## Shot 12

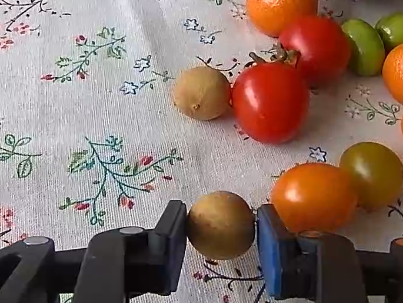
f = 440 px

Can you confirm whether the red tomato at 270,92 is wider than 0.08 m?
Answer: No
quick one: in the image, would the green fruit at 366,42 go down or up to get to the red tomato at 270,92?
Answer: Down
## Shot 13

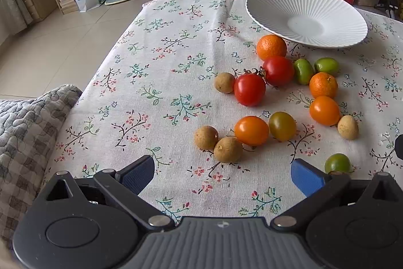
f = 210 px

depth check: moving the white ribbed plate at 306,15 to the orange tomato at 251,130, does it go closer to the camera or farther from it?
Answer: Closer
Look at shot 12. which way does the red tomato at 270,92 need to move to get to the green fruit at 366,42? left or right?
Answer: Right
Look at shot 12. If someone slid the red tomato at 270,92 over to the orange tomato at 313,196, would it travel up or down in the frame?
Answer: Down
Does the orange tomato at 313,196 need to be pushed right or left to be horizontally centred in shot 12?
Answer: Left
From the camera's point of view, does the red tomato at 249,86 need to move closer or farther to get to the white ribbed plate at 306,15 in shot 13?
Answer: Farther
